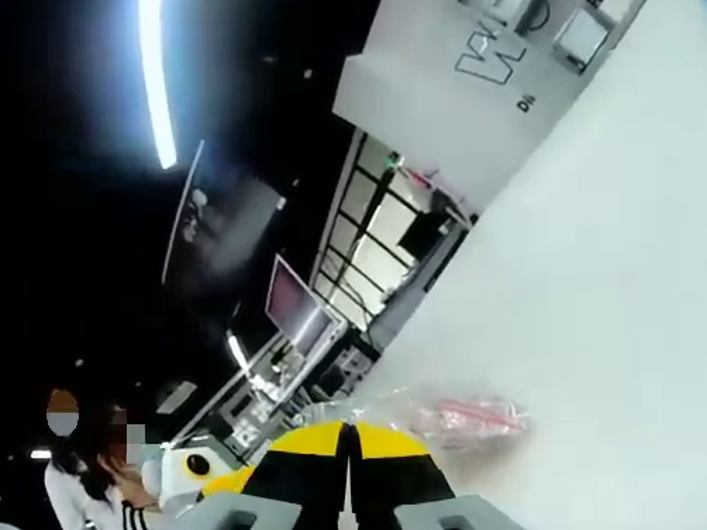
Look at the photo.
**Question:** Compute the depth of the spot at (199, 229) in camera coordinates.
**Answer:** 0.829 m

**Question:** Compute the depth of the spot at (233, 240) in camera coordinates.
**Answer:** 0.804 m

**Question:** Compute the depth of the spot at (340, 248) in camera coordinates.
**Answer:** 5.465 m

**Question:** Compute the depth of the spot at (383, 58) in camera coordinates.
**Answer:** 2.467 m

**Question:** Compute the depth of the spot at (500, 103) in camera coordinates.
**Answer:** 2.156 m

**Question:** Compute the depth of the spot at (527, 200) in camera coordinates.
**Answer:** 0.529 m

